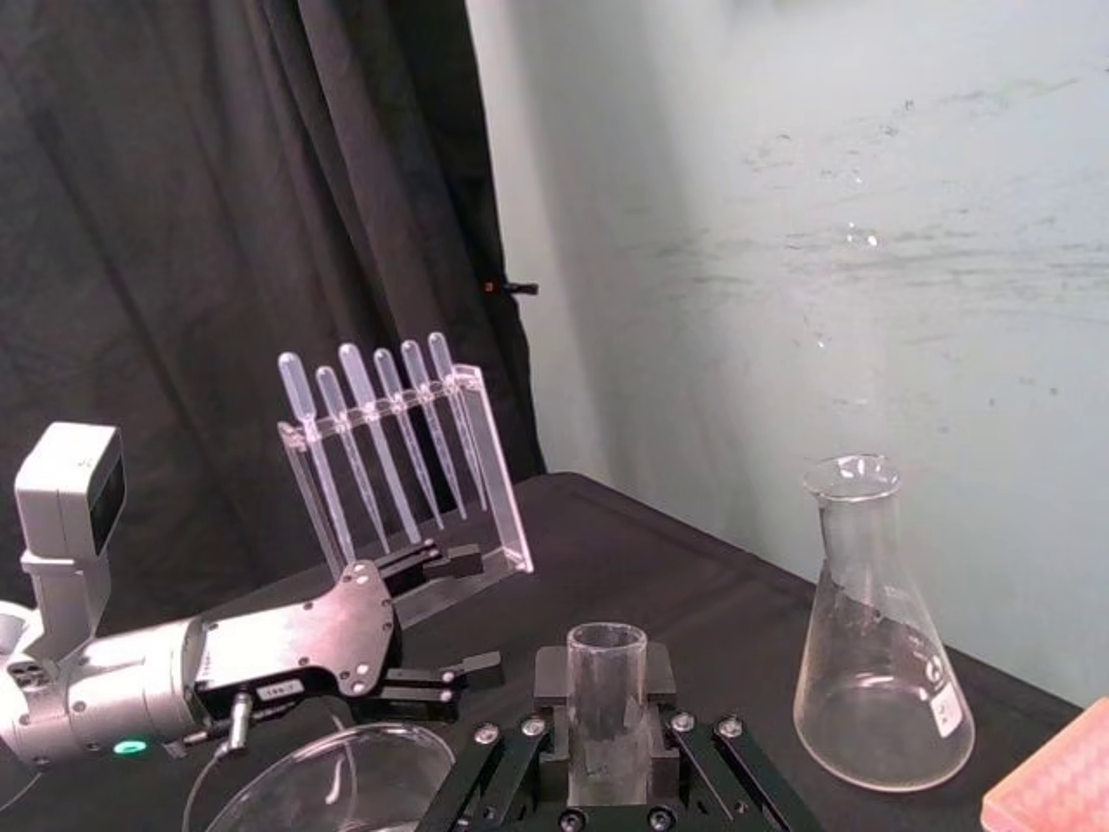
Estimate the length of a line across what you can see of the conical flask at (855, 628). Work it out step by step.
True size ≈ 15.9 cm
Edge pixels: (808, 471), (905, 792)
Size in the image = √((905 − 808)² + (792 − 471)²) = 335 px
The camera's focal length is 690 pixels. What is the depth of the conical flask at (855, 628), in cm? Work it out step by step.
Depth = focal length × true size / size in the image = 690 × 15.9 / 335 = 32.7 cm
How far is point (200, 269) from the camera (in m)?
1.06
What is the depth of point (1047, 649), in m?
0.64
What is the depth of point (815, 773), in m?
0.35
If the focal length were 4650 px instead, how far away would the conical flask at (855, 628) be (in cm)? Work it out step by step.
Depth = focal length × true size / size in the image = 4650 × 15.9 / 335 = 220.7 cm
